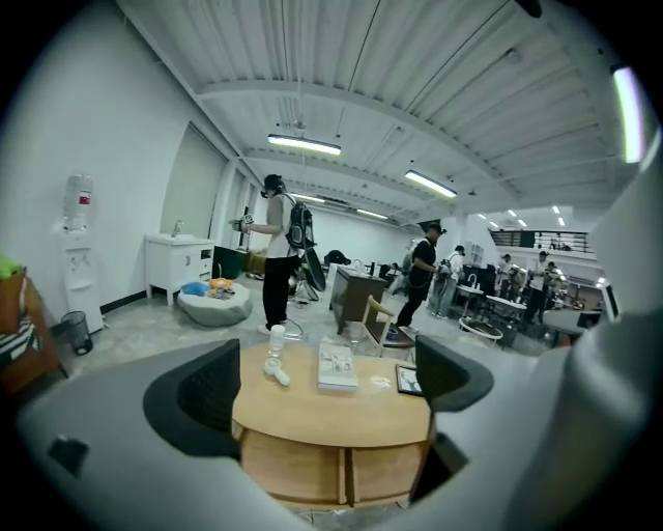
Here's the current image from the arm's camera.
farther from lens, the point at column 254, row 145 or the point at column 334, row 207:
the point at column 334, row 207
the point at column 247, row 201 distance from viewpoint:
4.28 metres
sensor-to-point at column 354, row 306 distance:
1.79 metres
depth of the point at column 211, row 326:
1.33 metres
camera-to-point at column 456, row 154 distance:
1.55 metres
the point at column 339, row 290 depth value:
2.10 metres
